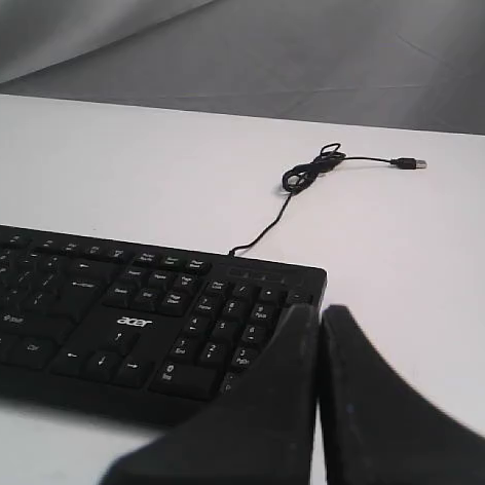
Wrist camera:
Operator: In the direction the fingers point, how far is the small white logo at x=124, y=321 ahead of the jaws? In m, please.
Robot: 0.165 m
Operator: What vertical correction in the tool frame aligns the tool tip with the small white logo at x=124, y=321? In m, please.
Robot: 0.085 m down
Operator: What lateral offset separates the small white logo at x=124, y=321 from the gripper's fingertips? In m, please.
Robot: 0.111 m to the left
